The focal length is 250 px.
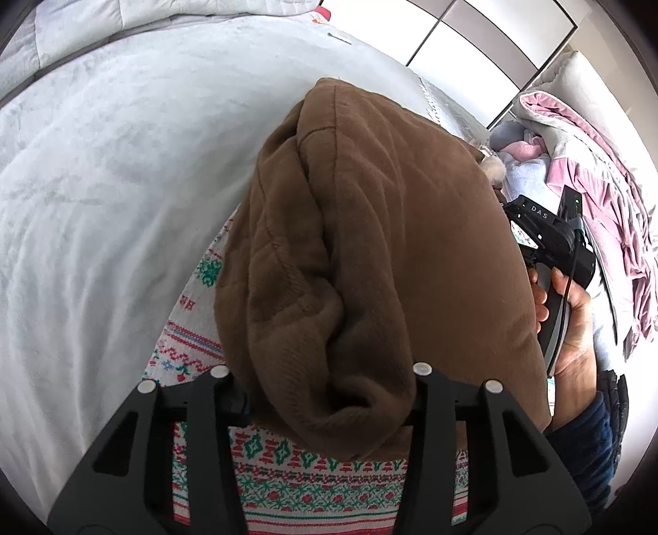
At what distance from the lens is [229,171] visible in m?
0.182

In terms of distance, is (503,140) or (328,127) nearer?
(328,127)

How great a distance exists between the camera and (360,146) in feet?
0.388

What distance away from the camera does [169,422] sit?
2.48 inches

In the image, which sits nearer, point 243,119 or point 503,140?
point 243,119

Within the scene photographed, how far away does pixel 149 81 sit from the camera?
188mm

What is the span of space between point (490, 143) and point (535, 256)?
1.613 ft

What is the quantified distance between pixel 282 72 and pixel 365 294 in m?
0.394

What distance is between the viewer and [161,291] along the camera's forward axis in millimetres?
122

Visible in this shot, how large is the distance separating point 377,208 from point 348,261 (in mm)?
32

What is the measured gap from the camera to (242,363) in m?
0.087

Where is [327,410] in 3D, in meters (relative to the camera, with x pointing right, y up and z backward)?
(0.002, -0.048, -0.072)

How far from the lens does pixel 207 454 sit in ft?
0.146

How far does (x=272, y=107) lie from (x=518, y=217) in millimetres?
317

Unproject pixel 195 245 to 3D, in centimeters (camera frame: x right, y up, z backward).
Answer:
(-7.8, 1.1, -14.4)

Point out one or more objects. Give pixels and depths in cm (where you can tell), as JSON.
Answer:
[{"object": "pale grey bed cover", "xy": [103, 185]}, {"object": "thick brown coat", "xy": [370, 247], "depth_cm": 9.1}]

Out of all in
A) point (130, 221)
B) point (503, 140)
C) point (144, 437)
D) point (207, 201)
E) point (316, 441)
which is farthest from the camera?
point (503, 140)

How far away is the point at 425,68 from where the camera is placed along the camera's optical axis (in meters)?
1.421
